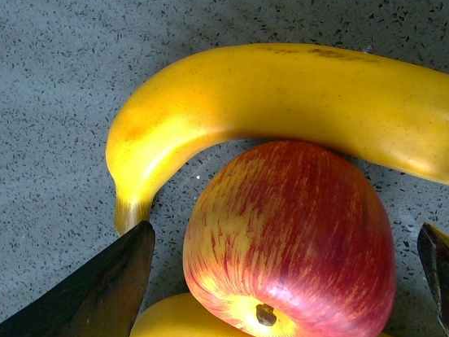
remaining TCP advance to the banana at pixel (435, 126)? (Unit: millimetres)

19 mm.

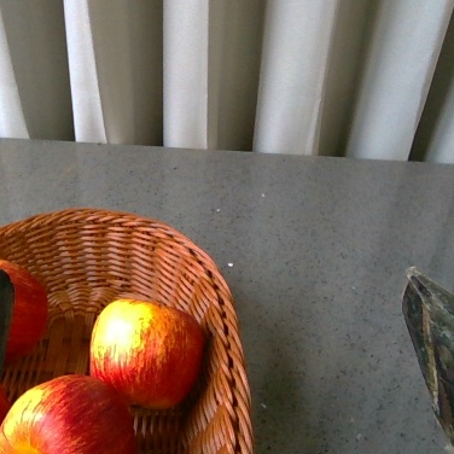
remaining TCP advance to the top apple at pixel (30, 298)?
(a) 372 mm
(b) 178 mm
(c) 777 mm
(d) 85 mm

(b) 178 mm

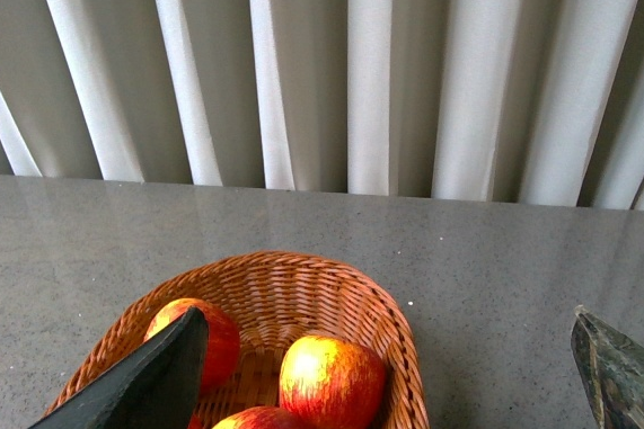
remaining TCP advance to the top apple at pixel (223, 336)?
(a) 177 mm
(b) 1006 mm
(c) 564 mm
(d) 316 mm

(a) 177 mm

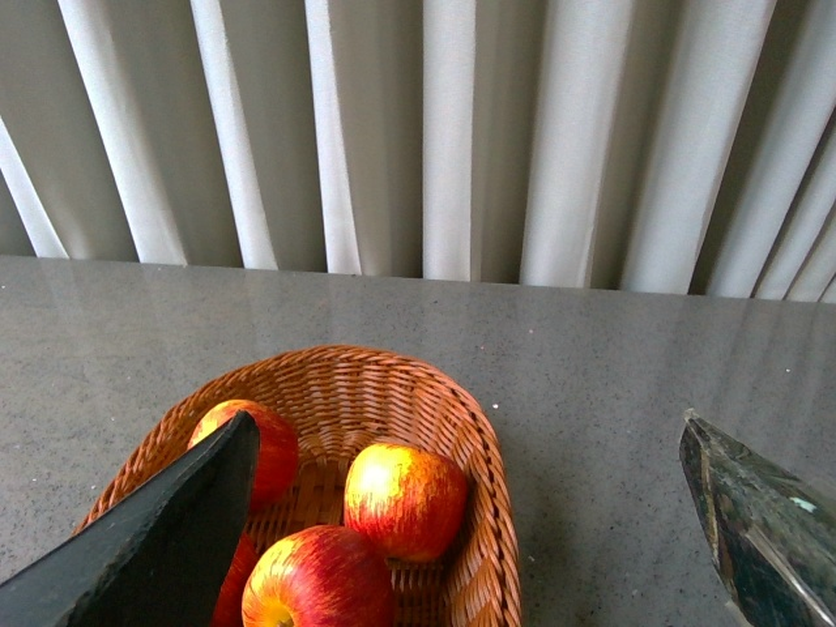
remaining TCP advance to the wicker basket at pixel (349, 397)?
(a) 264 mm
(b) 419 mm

(a) 264 mm

